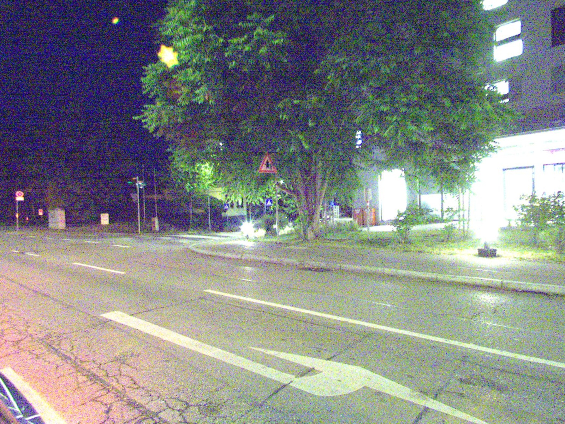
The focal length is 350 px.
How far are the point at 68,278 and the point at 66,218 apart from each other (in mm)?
27491

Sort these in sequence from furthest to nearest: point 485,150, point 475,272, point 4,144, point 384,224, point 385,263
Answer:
point 4,144, point 384,224, point 485,150, point 385,263, point 475,272

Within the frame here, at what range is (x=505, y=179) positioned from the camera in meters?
18.7

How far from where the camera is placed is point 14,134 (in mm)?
37985

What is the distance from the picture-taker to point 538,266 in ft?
23.7

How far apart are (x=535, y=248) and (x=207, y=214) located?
3329 centimetres

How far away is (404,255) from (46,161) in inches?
1139

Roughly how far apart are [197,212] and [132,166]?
8628 mm

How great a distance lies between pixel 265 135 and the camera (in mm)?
11932

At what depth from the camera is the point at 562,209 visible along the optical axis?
10.1 meters

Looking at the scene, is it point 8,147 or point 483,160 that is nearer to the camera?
point 483,160

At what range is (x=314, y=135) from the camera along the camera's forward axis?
971cm

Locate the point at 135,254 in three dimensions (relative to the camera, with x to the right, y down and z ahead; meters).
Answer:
(-5.15, 1.44, 12.34)

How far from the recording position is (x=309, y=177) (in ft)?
41.2

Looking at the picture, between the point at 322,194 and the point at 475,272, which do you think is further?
the point at 322,194

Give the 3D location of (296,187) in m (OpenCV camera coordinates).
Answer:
(0.54, -0.92, 13.83)

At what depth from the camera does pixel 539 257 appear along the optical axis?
803 cm

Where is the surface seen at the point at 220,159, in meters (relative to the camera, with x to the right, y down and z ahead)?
(-2.52, -2.05, 14.33)

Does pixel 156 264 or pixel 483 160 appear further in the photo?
pixel 483 160

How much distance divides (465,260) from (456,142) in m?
4.47

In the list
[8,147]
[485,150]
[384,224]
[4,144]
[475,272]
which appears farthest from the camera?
[4,144]

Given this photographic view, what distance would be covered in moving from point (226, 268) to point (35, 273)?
4.59 metres

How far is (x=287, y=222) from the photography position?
21.9 metres
